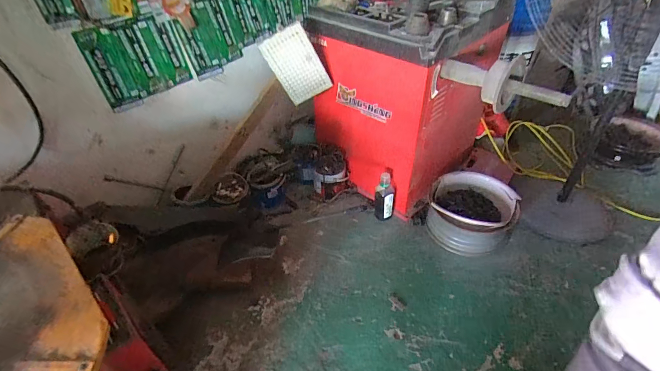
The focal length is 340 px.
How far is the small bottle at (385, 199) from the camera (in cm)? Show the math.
Edges: (386, 171), (382, 220)
Real size ~ 21.5 cm
Size in the image = sqrt((386 - 382)**2 + (220 - 171)**2) = 49 px
Depth = focal length * real size / size in the image = 340 * 21.5 / 49 = 149.2 cm
